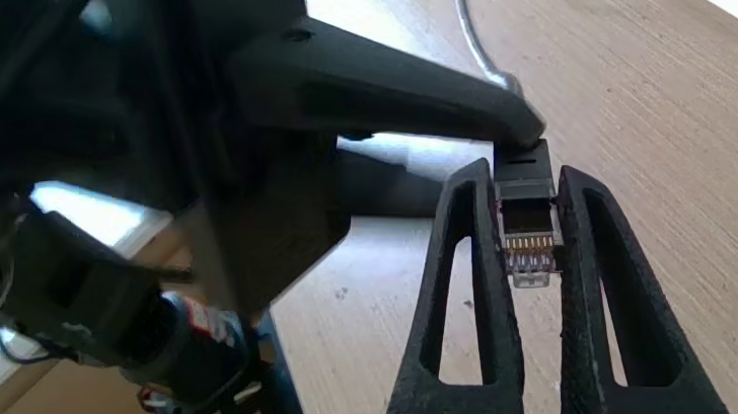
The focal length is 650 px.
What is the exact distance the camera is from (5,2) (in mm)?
207

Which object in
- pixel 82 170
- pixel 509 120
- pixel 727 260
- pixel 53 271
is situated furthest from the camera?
pixel 53 271

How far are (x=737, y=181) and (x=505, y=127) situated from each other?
275 mm

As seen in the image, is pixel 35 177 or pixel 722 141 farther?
pixel 722 141

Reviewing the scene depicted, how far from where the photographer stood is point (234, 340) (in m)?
0.663

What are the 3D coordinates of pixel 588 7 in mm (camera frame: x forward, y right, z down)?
(493, 170, -156)

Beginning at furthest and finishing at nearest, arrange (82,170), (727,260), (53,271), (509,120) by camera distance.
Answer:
(53,271) > (727,260) > (82,170) > (509,120)

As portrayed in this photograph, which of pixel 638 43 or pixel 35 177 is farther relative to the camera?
pixel 638 43

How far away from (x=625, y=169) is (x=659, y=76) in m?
0.072

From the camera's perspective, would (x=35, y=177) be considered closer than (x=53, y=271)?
Yes

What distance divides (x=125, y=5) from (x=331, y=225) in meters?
0.081

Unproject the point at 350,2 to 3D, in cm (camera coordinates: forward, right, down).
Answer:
(72.9, -1.8, -22.3)

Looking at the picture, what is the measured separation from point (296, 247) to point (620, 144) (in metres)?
0.292

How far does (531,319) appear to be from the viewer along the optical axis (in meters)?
0.395

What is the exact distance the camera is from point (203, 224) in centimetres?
18.5

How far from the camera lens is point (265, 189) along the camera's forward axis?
191 mm

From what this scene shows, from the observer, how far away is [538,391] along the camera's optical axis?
36.8 cm

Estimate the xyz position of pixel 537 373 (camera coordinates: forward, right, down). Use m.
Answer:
(0.376, 0.099, 0.098)

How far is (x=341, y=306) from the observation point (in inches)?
21.07

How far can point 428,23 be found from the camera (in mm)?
618

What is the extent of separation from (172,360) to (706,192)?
0.479 meters

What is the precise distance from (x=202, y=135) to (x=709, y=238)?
295mm

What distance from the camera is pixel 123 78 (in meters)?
0.174
